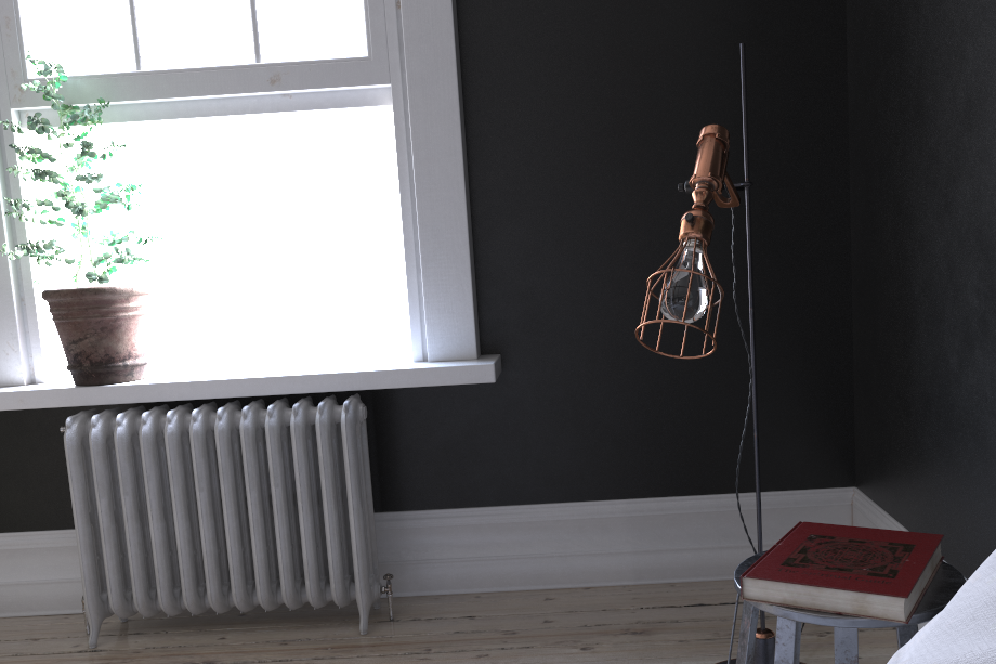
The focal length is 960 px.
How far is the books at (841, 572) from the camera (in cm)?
172.7
